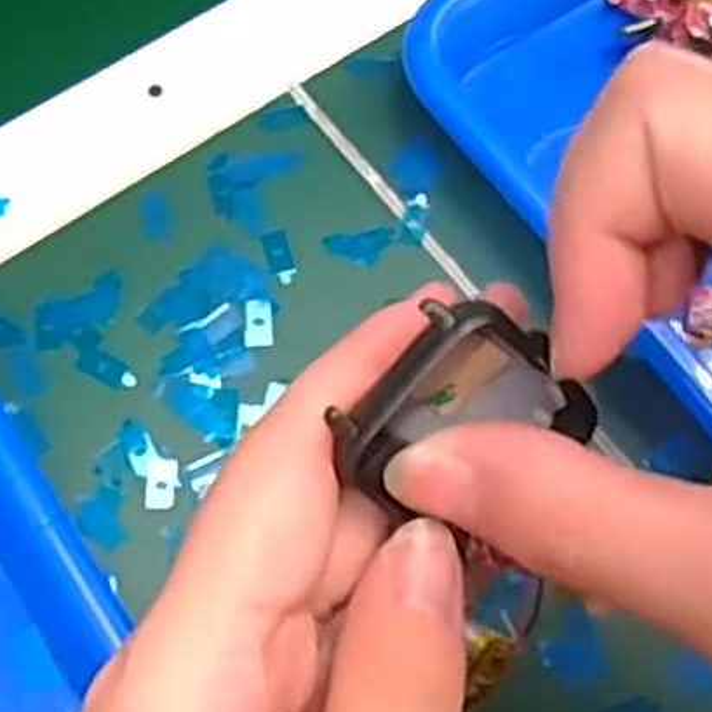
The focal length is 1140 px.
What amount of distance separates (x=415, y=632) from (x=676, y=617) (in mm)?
40

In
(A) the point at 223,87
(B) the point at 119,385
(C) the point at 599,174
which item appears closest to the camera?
(C) the point at 599,174

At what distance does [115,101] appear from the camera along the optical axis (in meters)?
0.357

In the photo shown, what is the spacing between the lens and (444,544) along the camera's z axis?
19.0cm

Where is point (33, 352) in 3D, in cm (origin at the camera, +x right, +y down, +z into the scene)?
(-9.3, -0.1, 32.7)

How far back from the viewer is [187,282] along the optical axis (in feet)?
1.109

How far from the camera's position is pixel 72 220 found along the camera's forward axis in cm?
34.4

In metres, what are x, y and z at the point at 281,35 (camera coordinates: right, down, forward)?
(-0.025, -0.106, 0.370)

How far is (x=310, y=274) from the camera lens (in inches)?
13.52

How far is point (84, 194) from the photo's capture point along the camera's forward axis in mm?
347

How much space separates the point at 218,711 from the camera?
16.3cm

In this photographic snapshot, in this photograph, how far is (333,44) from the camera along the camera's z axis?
0.371m

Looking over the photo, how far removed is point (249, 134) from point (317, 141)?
0.86 inches

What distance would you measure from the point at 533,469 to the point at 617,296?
0.030 m

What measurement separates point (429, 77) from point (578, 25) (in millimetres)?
71

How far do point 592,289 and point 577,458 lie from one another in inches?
1.08

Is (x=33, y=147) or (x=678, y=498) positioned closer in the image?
(x=678, y=498)

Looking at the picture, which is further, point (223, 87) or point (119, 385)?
point (223, 87)

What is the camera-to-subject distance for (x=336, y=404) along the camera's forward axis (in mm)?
183

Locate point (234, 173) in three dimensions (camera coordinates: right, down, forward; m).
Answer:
(-0.038, -0.057, 0.353)

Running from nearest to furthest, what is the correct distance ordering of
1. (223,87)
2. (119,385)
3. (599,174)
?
(599,174)
(119,385)
(223,87)

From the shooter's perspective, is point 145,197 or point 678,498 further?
point 145,197

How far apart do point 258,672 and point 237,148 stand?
221 millimetres
